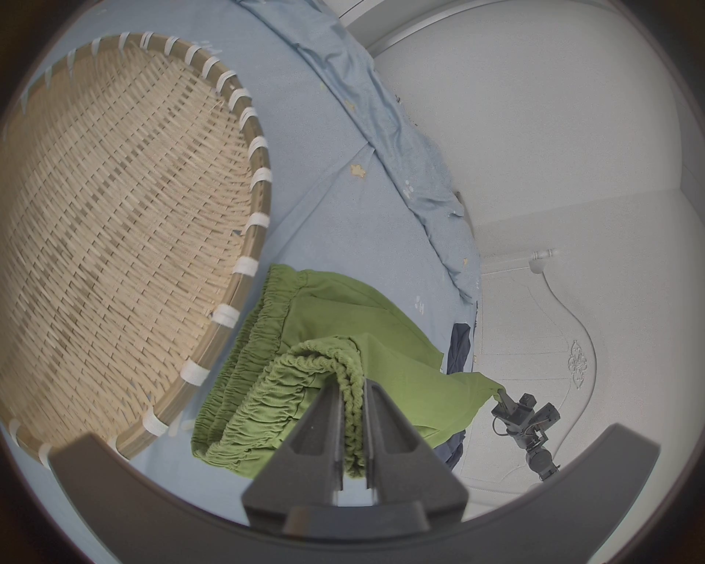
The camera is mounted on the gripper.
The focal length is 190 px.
Which sits further from the lens, the spot at column 234, row 151 or the spot at column 513, row 261?
the spot at column 513, row 261
Need depth of the spot at column 191, row 316 from the camera. Answer in meters.
0.091m
Estimate how far from the lens the spot at column 244, row 273 is. Answer in meters.
0.082m
Which is the more distant of the spot at column 221, row 319 and the spot at column 455, row 136?
the spot at column 455, row 136
Is the spot at column 225, row 398 more distant from the camera than 0.082m? Write 1 for yes and 0 for no.
1
need distance the spot at column 225, row 398 to the spot at column 513, row 261
Answer in meters.
1.484m
